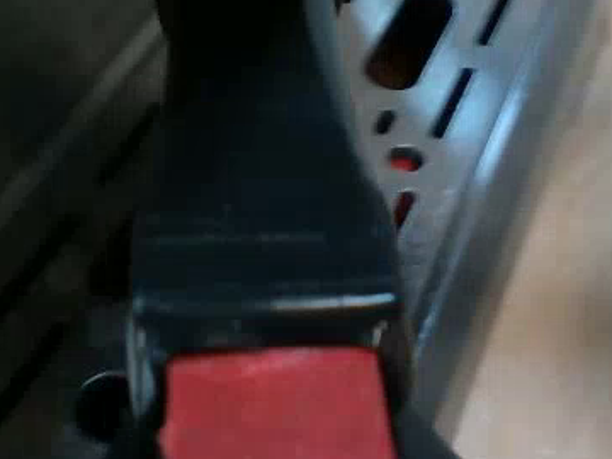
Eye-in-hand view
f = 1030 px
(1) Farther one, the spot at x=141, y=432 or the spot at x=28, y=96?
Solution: The spot at x=28, y=96
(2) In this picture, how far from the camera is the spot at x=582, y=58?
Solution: 0.357 metres
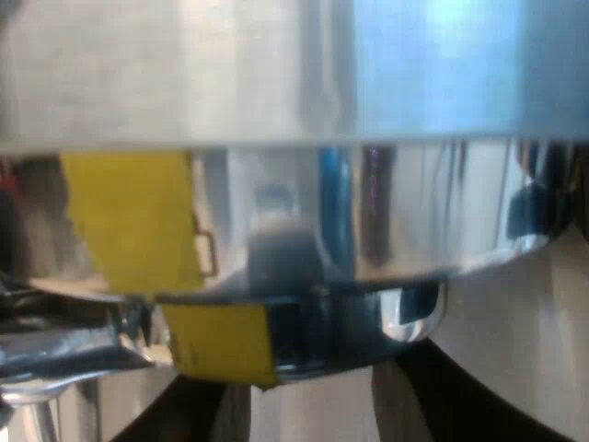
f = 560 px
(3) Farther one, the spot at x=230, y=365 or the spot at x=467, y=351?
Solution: The spot at x=467, y=351
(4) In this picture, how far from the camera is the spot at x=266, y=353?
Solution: 0.072 metres
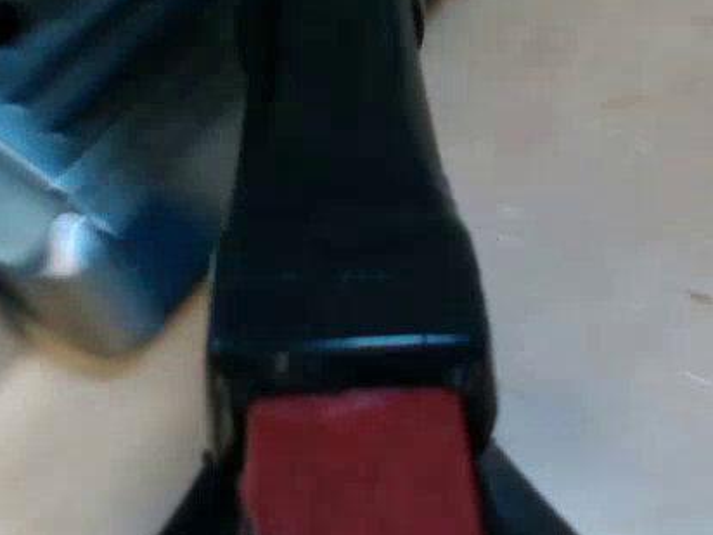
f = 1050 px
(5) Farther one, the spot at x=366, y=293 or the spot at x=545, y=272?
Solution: The spot at x=545, y=272
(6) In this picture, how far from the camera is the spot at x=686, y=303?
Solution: 0.307 metres
